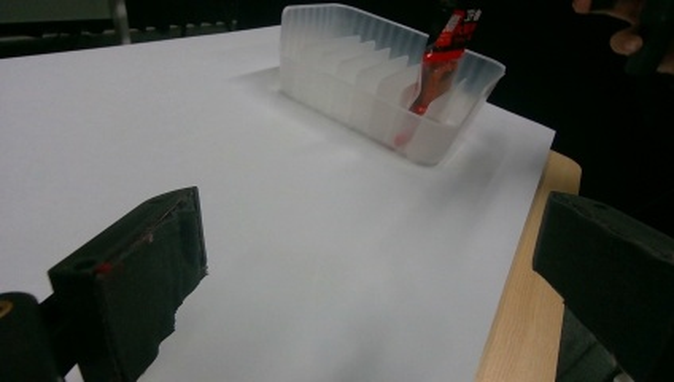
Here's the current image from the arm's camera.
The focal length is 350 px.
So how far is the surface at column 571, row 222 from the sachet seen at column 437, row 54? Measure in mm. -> approximately 298 mm
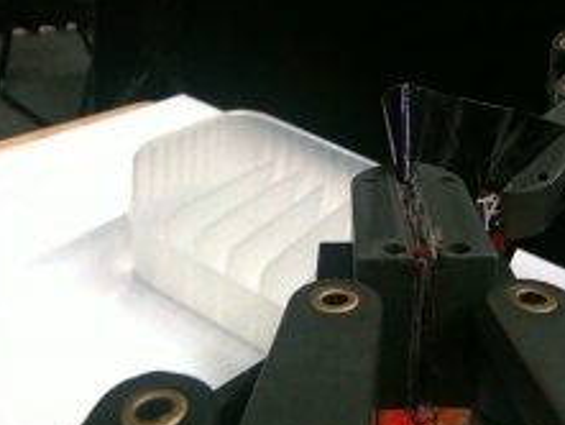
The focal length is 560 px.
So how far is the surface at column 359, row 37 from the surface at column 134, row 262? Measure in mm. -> approximately 812 mm
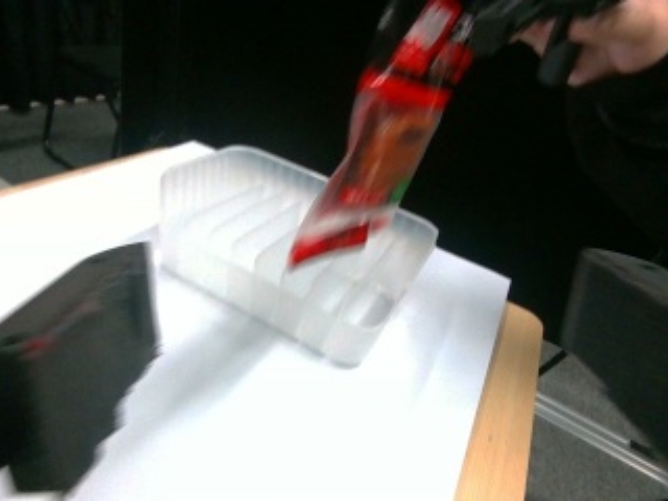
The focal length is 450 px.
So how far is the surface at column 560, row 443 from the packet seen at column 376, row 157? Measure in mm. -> approximately 1224 mm
